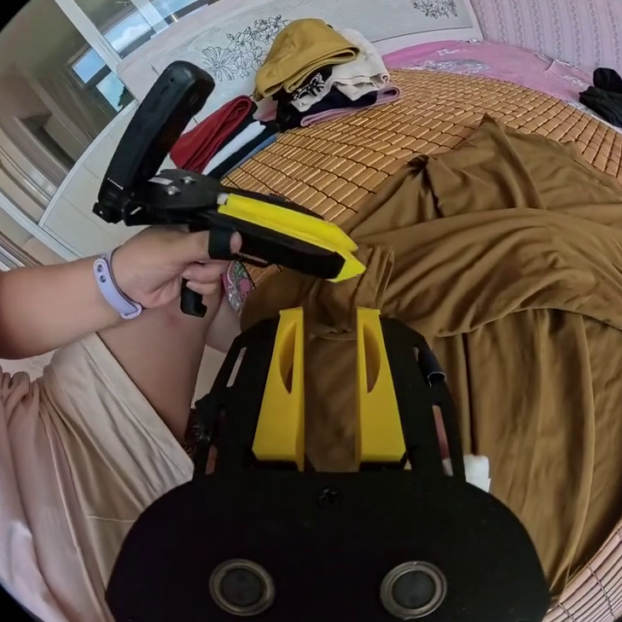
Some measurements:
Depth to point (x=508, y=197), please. Measured from the camera, point (x=508, y=197) is 17.3 cm away.
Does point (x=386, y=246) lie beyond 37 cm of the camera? No
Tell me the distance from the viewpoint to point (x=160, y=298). In this image, the depth of point (x=160, y=298) is roughly 17.8 cm.
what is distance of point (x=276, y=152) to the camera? The scene depth at point (x=276, y=152) is 44.6 cm.
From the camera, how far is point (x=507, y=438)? From where the picture was taken, point (x=507, y=438) is about 11.0 cm away.
